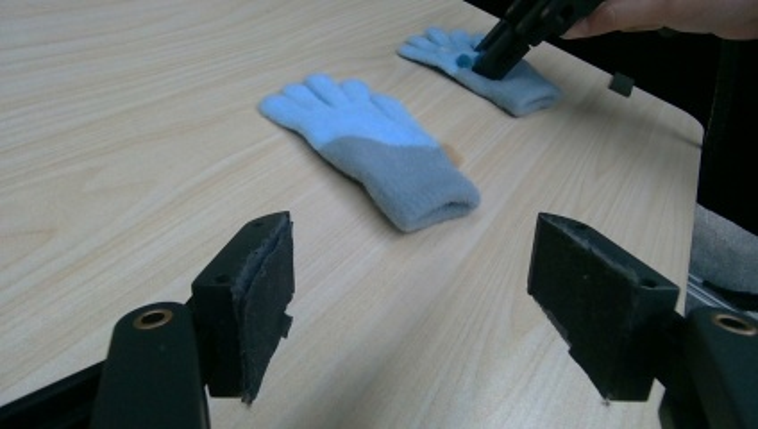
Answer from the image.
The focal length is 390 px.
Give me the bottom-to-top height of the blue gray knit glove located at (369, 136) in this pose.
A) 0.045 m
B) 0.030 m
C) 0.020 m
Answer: C
